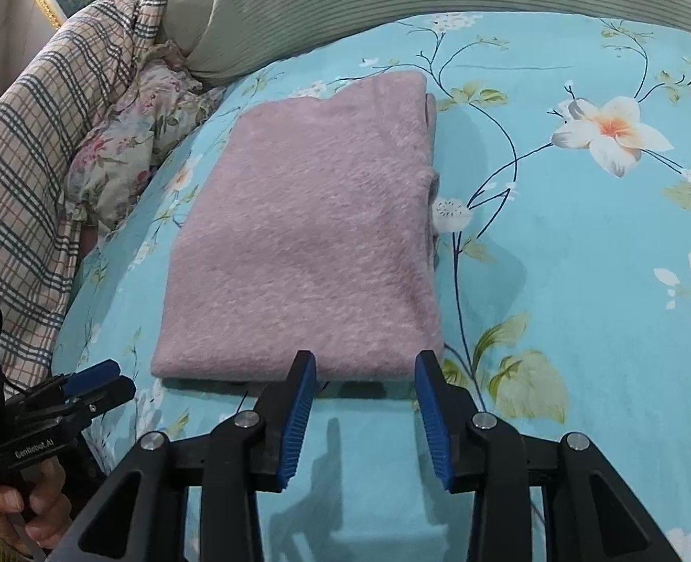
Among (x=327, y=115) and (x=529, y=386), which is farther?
(x=327, y=115)

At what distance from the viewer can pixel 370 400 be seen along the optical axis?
0.16 metres

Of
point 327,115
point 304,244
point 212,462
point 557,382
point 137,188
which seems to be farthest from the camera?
point 137,188

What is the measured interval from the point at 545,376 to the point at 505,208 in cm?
11.7

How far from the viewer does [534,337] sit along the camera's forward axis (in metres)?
0.14

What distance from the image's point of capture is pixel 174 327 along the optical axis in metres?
0.22

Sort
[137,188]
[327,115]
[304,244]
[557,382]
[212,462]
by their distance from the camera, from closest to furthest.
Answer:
1. [212,462]
2. [557,382]
3. [304,244]
4. [327,115]
5. [137,188]

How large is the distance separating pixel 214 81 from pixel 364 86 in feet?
1.74

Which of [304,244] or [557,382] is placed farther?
[304,244]

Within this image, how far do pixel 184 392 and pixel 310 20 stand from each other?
0.57 meters

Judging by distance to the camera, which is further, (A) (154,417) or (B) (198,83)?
(B) (198,83)

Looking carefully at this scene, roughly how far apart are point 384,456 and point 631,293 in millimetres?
155

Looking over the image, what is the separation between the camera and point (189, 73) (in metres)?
0.60

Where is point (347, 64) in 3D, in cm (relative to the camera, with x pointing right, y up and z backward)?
(-0.2, 30.4, -38.4)

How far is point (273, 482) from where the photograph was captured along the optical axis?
0.07 metres

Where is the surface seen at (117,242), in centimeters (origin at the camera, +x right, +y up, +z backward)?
(-42.1, 7.0, -48.5)

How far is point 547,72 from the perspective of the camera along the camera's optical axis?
0.24 meters

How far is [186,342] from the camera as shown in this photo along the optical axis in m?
0.20

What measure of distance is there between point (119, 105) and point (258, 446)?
760 millimetres

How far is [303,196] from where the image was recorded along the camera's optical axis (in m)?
0.20

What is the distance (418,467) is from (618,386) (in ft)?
0.34

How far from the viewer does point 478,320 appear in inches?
6.39

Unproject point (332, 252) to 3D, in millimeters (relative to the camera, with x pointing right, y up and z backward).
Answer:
(-8, 16, -182)
